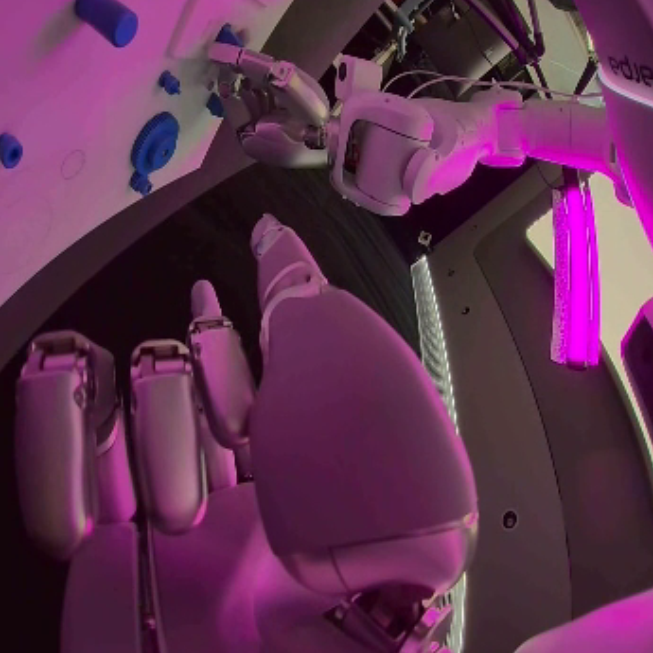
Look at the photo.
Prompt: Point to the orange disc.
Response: I don't see any orange disc in this image.

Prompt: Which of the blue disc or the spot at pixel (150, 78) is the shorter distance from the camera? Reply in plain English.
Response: Comparing the blue disc and the spot at pixel (150, 78), the smaller distance from the camera belongs to the spot at pixel (150, 78).

